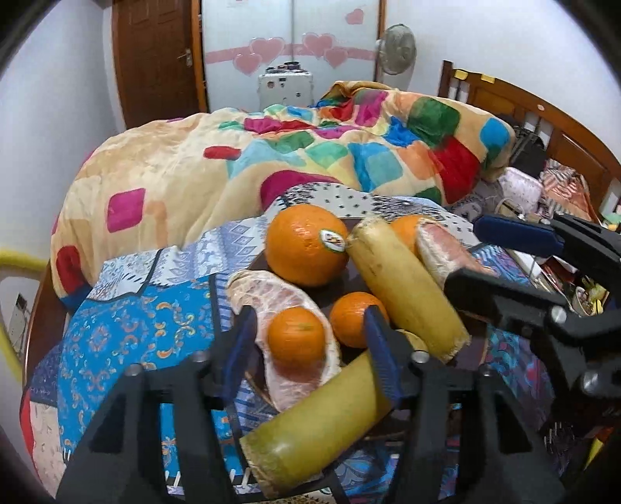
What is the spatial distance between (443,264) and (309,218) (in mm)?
97

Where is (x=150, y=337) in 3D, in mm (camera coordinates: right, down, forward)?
(-133, 73, 155)

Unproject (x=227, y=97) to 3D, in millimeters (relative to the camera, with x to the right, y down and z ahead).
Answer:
(-636, -1160, 1463)

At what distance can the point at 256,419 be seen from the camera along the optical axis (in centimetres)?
12.0

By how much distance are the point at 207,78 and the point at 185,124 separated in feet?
3.797

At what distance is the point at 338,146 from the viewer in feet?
1.503

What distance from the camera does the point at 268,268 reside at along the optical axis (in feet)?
0.627

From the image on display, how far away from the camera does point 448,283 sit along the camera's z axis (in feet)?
0.265

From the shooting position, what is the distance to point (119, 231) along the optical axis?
0.316 meters

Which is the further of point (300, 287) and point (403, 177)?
point (403, 177)

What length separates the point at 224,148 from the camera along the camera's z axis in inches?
18.48

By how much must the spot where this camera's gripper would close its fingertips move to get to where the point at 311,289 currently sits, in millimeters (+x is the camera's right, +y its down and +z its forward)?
(1, -3, 57)

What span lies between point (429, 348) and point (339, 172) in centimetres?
36.2

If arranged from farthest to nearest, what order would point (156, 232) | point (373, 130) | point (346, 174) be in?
point (373, 130)
point (346, 174)
point (156, 232)

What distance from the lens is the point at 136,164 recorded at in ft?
1.300

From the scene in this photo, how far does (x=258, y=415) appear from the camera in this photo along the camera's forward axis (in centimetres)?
12.2

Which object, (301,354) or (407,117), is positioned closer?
(301,354)

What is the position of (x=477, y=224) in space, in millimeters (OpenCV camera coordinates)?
(95, -14, 112)

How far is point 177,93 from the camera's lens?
1639 mm

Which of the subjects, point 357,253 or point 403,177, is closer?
point 357,253

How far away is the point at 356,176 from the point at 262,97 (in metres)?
1.277

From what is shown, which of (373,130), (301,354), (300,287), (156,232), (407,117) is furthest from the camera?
(373,130)

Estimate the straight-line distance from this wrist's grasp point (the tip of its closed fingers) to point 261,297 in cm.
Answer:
4.0

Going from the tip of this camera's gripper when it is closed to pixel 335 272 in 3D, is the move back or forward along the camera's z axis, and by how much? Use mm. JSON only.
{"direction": "forward", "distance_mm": 38}

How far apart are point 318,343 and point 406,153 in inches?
19.59

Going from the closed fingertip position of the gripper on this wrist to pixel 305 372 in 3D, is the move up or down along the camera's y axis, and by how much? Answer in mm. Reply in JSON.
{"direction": "down", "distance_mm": 32}

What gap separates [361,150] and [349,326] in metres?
0.452
